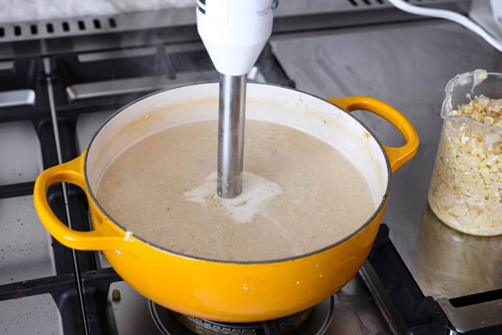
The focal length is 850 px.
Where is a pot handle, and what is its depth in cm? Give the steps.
Location: (60, 227)
Endpoints: (44, 171), (97, 249)
Apparent size = √((97 - 44)² + (249 - 171)²) = 94 px
True size ≈ 8.6 cm
Distance = focal length · true size / apparent size = 850 · 8.6 / 94 = 77.8 cm
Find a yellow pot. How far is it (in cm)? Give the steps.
Location: (217, 276)
Endpoints: (48, 230), (416, 149)
Apparent size = √((416 - 48)² + (230 - 149)²) = 377 px
True size ≈ 35.3 cm
Distance = focal length · true size / apparent size = 850 · 35.3 / 377 = 79.6 cm
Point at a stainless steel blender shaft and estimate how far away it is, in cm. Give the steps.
Location: (231, 135)
Endpoints: (228, 198), (233, 76)
Apparent size = √((233 - 228)² + (198 - 76)²) = 122 px
True size ≈ 12.2 cm
Distance = focal length · true size / apparent size = 850 · 12.2 / 122 = 85.0 cm
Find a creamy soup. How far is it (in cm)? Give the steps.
Location: (247, 222)
Endpoints: (98, 188), (373, 200)
Apparent size = √((373 - 98)² + (200 - 188)²) = 275 px
True size ≈ 29.8 cm
Distance = focal length · true size / apparent size = 850 · 29.8 / 275 = 92.1 cm
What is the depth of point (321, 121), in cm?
100.7
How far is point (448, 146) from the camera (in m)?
0.966
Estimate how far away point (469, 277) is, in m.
0.951
